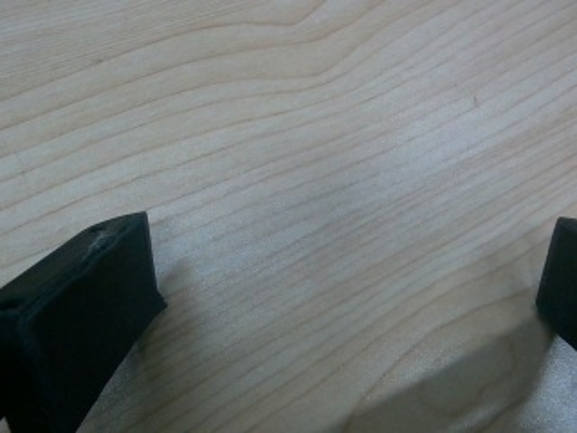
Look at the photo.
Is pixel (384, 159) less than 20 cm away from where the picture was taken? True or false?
true
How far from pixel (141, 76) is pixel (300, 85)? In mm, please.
52
